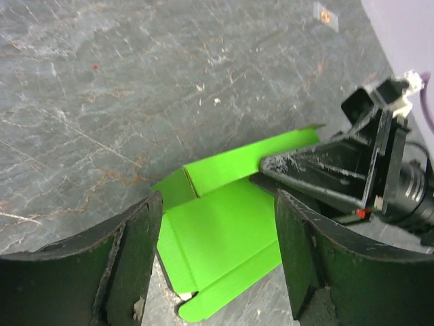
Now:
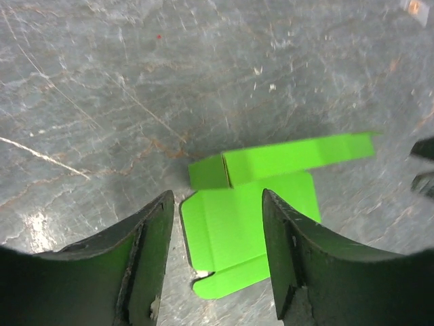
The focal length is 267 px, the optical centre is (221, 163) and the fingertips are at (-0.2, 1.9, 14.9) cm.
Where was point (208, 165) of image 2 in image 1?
[171, 181]
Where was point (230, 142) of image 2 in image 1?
[186, 159]
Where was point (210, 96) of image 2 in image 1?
[158, 117]
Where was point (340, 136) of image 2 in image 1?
[289, 133]
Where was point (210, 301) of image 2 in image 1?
[197, 324]
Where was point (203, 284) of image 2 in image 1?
[188, 307]
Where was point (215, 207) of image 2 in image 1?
[186, 224]
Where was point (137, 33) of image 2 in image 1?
[71, 66]
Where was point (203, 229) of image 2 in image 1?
[178, 249]
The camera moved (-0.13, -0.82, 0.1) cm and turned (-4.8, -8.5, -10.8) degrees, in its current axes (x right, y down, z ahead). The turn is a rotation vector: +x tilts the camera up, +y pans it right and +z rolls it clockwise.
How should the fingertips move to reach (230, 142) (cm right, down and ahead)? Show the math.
Match in image 1: (186, 159)
Lens distortion: small
With the camera's turn undone = (186, 159) rotated by (4.8, 8.5, 10.8) degrees = (229, 134)
Disparity in y = 134 - 142 = -8 px, too small to triangulate
Estimated depth ≈ 27.1 cm
Right of the camera = (x - centre x) · depth / focal length = (230 - 221) · 27.1 / 267 = 0.9 cm
Down from the camera = (y - centre y) · depth / focal length = (142 - 163) · 27.1 / 267 = -2.1 cm
From the fingertips = (right, down, depth) - fingertips = (0.9, -2.1, 27.1) - (-0.2, 1.9, 14.9) = (1.1, -4.0, 12.2) cm
Between the fingers? no
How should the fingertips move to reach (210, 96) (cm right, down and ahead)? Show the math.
Match in image 1: (158, 117)
Lens distortion: small
With the camera's turn undone = (158, 117) rotated by (4.8, 8.5, 10.8) degrees = (209, 88)
Disparity in y = 88 - 96 = -8 px, too small to triangulate
Estimated depth ≈ 26.7 cm
Right of the camera = (x - centre x) · depth / focal length = (210 - 221) · 26.7 / 267 = -1.1 cm
Down from the camera = (y - centre y) · depth / focal length = (96 - 163) · 26.7 / 267 = -6.7 cm
From the fingertips = (right, down, depth) - fingertips = (-1.1, -6.7, 26.7) - (-0.2, 1.9, 14.9) = (-0.9, -8.6, 11.8) cm
Between the fingers? no
